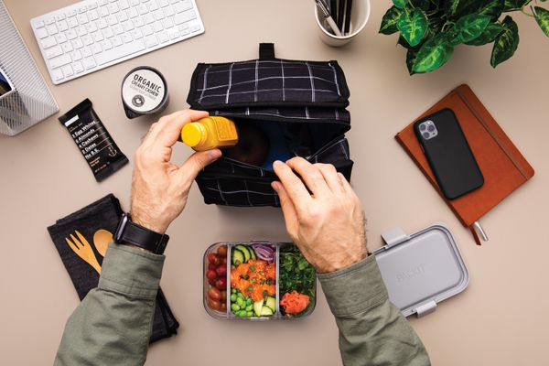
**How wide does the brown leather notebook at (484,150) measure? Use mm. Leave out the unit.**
157

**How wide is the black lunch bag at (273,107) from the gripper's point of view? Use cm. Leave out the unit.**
24.7

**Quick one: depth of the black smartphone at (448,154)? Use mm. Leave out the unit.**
1038

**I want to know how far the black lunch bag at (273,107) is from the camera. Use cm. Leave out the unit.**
90.6

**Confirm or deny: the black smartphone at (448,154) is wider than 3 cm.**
yes

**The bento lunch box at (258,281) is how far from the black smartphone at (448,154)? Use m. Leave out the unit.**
0.396

